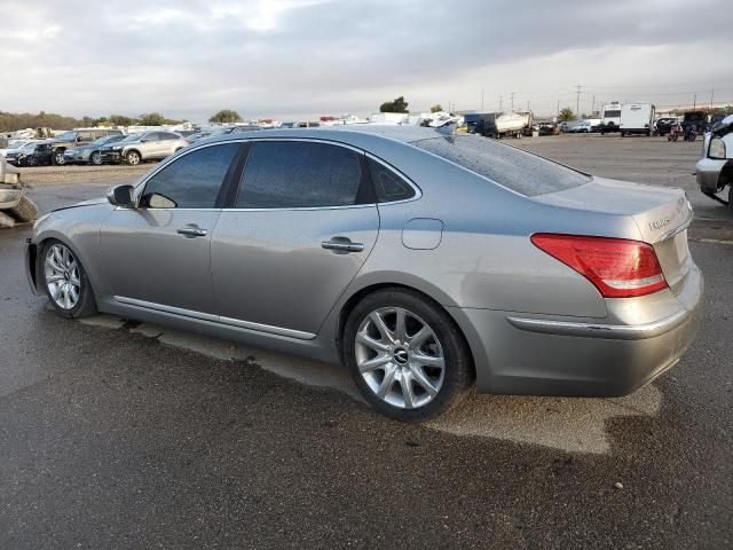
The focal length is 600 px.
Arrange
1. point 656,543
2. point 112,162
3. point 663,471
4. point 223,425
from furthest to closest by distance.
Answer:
point 112,162, point 223,425, point 663,471, point 656,543

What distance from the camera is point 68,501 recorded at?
2.66 metres

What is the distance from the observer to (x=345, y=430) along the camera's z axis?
319 cm

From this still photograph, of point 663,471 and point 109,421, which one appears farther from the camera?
point 109,421

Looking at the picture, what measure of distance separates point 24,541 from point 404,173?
240 cm

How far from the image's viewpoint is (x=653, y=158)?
22719 mm

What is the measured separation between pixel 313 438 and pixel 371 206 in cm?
127

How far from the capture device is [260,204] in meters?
3.71

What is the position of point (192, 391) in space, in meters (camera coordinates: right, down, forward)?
(-1.08, 0.72, 3.70)

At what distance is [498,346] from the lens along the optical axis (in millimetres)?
2857

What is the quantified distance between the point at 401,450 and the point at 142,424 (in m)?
1.46

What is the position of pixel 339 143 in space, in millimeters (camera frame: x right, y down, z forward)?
(-158, -768, 3484)

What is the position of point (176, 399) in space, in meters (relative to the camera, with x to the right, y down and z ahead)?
(-1.15, 0.75, 3.60)

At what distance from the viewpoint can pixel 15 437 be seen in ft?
10.5

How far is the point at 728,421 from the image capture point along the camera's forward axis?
10.2 ft

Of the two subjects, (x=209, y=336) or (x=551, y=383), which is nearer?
(x=551, y=383)

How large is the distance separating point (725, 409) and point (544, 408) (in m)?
0.95

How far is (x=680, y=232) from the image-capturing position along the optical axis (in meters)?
3.10

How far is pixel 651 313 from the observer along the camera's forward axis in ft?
8.87

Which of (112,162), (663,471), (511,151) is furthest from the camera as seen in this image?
(112,162)

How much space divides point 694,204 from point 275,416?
967 cm

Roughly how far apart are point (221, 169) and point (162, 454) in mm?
1886

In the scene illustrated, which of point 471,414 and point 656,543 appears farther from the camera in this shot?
point 471,414
